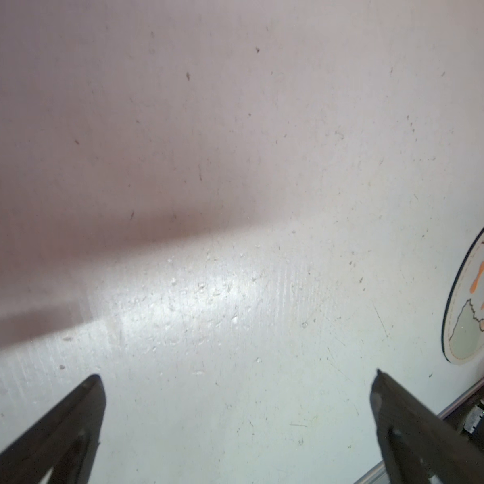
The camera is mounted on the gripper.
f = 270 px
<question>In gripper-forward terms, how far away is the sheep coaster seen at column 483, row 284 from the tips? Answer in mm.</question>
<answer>Something like 187 mm.</answer>
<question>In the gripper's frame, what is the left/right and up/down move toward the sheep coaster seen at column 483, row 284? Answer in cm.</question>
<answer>It's 28 cm right and 9 cm down.</answer>
